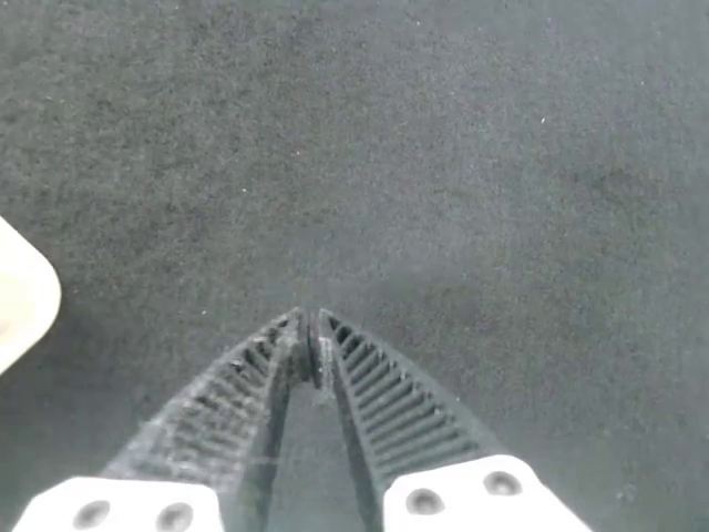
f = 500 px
| farther one between the surface at (x=343, y=358) and the surface at (x=478, y=479) | The surface at (x=343, y=358) |
| camera range to the surface at (x=414, y=130) | 18.9 cm |
| the surface at (x=618, y=111) range from camera | 20.1 cm |
| further back: the surface at (x=608, y=200) or the surface at (x=264, y=348) | The surface at (x=608, y=200) |
| the surface at (x=166, y=223) distance from viewpoint | 17.1 cm |
